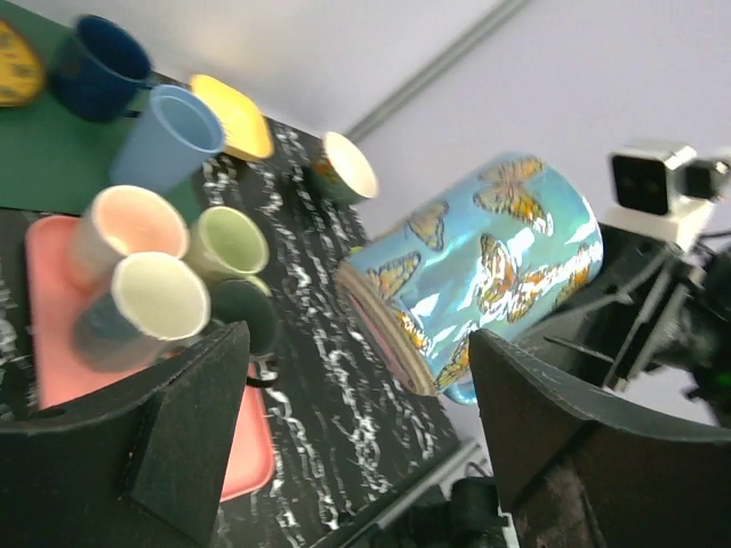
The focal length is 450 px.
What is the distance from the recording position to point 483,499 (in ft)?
1.829

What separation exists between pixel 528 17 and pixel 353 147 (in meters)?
0.415

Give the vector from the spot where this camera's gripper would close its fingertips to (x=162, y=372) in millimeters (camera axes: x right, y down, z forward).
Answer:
(-43, 1, -52)

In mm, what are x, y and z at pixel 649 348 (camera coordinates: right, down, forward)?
(170, 42, 265)

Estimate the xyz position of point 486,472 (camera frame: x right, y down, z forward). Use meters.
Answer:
(0.233, 0.381, 0.868)

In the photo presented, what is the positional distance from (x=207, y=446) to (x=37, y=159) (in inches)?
19.47

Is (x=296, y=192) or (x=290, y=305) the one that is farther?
(x=296, y=192)

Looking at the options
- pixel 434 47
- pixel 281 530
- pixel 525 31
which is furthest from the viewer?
pixel 434 47

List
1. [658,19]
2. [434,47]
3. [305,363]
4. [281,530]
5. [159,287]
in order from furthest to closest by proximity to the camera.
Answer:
[434,47] > [658,19] > [305,363] > [281,530] > [159,287]

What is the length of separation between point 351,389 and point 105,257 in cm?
40.4

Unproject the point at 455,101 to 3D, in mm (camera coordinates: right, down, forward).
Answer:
(184, -370, 924)

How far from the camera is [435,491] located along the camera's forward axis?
702mm

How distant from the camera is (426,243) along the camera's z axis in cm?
20.0

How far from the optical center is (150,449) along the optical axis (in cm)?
8.0

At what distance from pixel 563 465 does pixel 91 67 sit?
23.12 inches

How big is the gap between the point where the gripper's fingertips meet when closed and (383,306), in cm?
4.4

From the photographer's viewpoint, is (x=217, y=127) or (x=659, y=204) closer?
(x=659, y=204)

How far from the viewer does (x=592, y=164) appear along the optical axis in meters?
0.786

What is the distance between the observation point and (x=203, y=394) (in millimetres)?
106

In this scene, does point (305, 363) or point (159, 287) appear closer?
point (159, 287)

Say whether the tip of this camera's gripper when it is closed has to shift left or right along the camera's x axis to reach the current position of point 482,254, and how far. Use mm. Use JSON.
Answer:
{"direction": "right", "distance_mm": 53}

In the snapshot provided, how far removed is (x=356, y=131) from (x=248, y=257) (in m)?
0.605

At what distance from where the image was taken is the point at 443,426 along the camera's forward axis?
32.88 inches

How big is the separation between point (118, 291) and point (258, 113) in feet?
1.745

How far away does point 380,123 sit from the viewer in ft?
3.341

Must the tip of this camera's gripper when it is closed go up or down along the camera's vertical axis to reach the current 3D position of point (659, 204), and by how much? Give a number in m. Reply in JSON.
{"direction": "up", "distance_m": 0.065}

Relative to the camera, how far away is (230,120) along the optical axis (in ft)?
2.429
